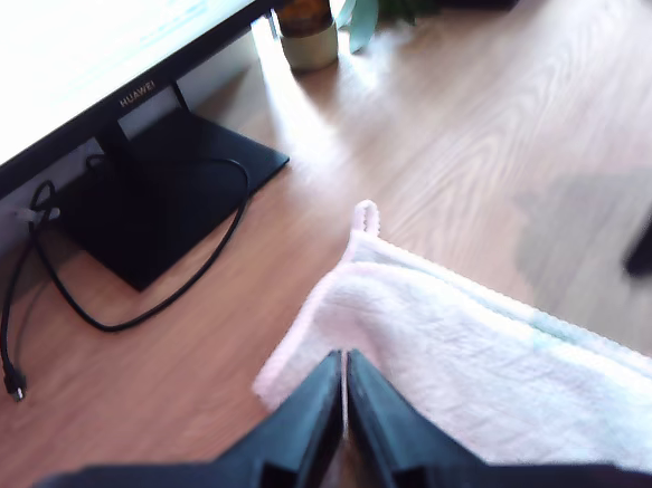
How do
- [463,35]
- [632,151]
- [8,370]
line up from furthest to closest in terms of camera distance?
[463,35], [632,151], [8,370]

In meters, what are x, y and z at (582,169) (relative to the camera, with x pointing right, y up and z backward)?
(0.202, 0.059, -0.402)

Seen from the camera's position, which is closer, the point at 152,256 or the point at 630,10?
the point at 152,256

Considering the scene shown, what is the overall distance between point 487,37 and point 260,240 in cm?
34.2

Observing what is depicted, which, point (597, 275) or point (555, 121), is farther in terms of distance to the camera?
point (555, 121)

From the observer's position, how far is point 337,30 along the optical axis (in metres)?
0.565

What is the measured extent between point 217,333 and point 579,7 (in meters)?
0.513

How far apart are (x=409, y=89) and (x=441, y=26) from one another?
123 millimetres

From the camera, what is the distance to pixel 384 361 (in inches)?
12.42

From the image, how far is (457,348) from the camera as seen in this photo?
0.318 meters

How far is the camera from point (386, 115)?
1.623ft

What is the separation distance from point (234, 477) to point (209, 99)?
1.840 ft

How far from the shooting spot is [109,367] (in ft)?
1.169

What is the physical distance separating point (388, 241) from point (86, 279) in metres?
0.249

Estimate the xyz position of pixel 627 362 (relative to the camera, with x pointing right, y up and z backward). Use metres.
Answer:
(0.176, -0.069, -0.294)

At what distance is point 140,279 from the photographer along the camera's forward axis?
0.399 metres

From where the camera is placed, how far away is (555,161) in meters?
0.413

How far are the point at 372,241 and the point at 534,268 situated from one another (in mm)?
117

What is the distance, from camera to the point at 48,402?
13.59 inches

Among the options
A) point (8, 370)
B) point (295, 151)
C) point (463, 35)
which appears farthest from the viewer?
point (463, 35)

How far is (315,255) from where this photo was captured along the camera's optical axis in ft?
1.290

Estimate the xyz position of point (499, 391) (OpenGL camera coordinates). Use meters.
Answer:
(0.101, -0.086, -0.295)

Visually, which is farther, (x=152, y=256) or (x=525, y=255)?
(x=152, y=256)
